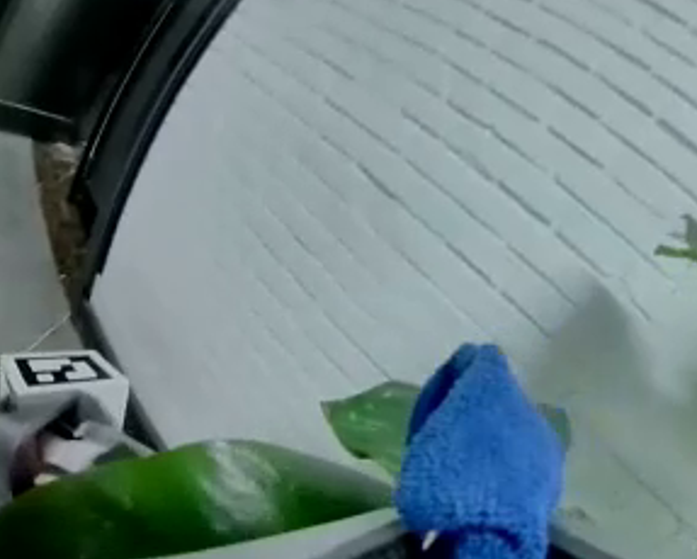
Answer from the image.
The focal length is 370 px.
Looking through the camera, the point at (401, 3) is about 0.714 meters away.
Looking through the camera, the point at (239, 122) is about 0.954 meters away.
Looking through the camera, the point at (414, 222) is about 0.643 meters away.
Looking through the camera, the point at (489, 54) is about 0.591 meters away.
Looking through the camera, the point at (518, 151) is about 0.545 meters away.
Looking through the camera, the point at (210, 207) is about 0.985 meters away.
